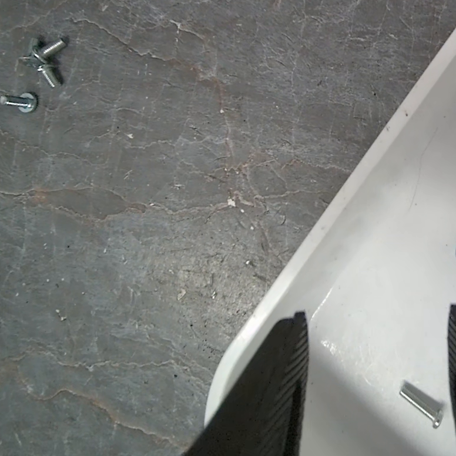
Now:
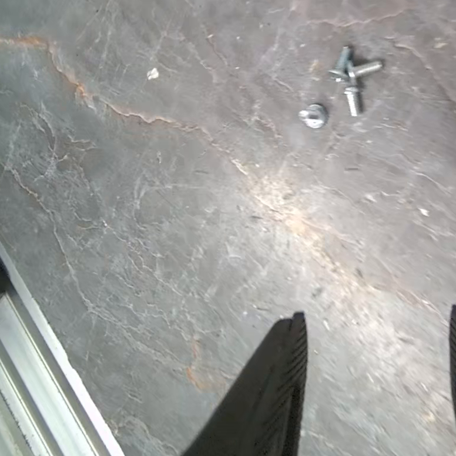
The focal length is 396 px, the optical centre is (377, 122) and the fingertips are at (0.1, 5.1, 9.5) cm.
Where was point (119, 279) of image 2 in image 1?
out of view
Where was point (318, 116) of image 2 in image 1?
[31, 102]
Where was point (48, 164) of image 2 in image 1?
out of view
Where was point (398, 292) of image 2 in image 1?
[130, 208]
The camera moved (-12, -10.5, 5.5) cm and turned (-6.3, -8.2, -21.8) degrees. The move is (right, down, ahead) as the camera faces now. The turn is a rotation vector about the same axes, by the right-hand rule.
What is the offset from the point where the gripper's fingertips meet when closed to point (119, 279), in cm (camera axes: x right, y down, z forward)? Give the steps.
In image 1: out of view, so can't triangulate
Depth by eye ≈ 22.8 cm
Right of the camera ≈ -14.9 cm
Down from the camera ≈ 8.4 cm
Offset = (right, down, depth) - fingertips = (-14.9, 8.4, 22.8) - (0.1, 5.1, 9.5) = (-15.0, 3.3, 13.3) cm
Between the fingers? no
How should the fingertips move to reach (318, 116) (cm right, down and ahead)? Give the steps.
In image 1: (31, 102)
Lens distortion: small
Without the rotation = (31, 102) rotated by (6.3, 8.2, 21.8) degrees = (148, -45)
Parallax in x = 148 - 318 = -170 px
Pixels from centre = 148 - 377 = -229 px
Depth = (focal length × move right - pixels from centre × move ahead) / parallax = (396 × (-12) - (-229) × 5.5) / (-170) = (-4752 - (-1259.5)) / (-170) = -3492.5 / (-170) = 20.5 cm
Right of the camera = (x - centre x) × depth / focal length = (318 - 377) × 20.5 / 396 = -3.1 cm
Down from the camera = (y - centre y) × depth / focal length = (116 - 122) × 20.5 / 396 = -0.3 cm
Offset = (right, down, depth) - fingertips = (-3.1, -0.3, 20.5) - (0.1, 5.1, 9.5) = (-3.2, -5.4, 11.0) cm
Between the fingers? no
